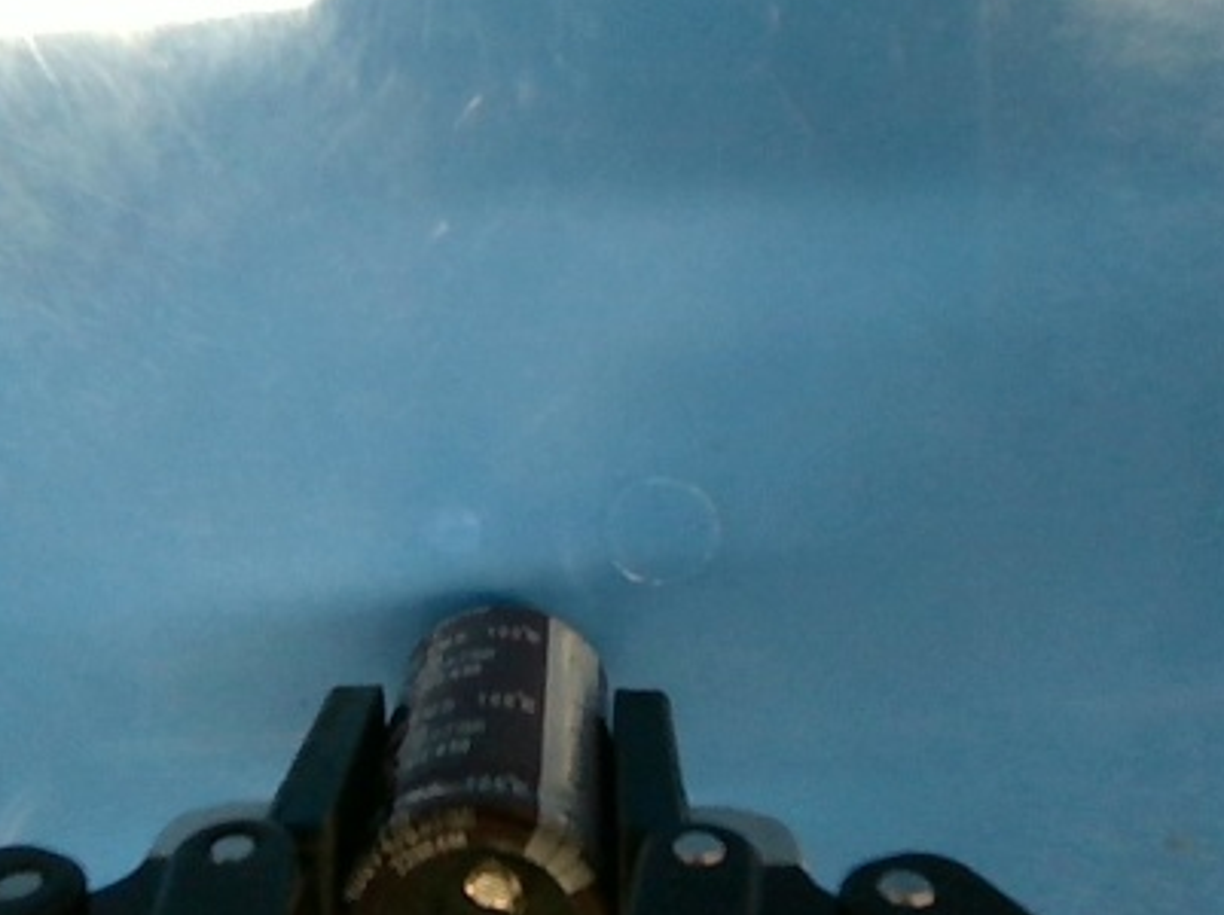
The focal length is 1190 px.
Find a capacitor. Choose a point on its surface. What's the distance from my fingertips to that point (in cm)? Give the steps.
Where the fingertips would meet: pixel (493, 801), depth: about 16.4 cm
Capacitor: pixel (480, 904), depth: about 12.8 cm
Forward = object depth - fingertip depth = 12.8 - 16.4 = -3.6 cm
Right of the fingertips: about 0.1 cm
Down from the fingertips: about -0.3 cm
Distance = sqrt(forward^2 + right^2 + down^2) = sqrt((-3.6)^2 + 0.1^2 + (-0.3)^2) = 3.6 cm
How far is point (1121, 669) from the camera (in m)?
0.174
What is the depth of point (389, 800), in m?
0.134
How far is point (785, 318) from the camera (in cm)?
16.0
